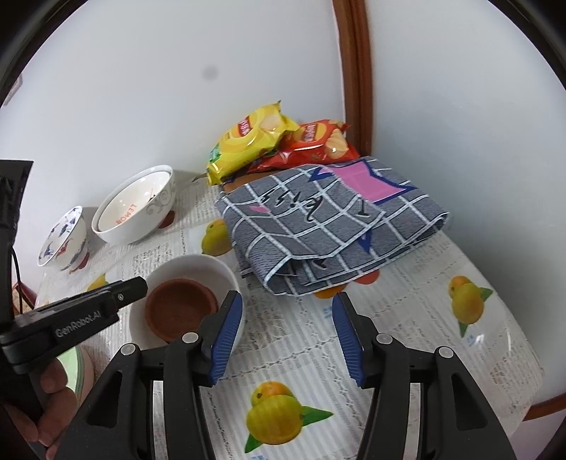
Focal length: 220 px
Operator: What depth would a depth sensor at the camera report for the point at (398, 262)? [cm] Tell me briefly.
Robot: About 24.2 centimeters from the camera.
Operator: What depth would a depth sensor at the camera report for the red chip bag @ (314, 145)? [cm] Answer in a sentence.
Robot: I'd estimate 34.2 centimeters.
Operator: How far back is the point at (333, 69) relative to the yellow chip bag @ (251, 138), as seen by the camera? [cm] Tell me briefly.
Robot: 6.2 centimeters, approximately.
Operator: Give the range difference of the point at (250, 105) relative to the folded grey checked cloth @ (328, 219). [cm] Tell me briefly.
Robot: Roughly 13.6 centimeters.
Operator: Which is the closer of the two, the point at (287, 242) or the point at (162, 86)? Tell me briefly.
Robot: Going with the point at (287, 242).
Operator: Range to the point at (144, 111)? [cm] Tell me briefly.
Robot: About 31.3 centimeters from the camera.
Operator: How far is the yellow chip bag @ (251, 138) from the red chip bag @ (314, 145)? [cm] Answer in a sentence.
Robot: My estimate is 10.7 centimeters.
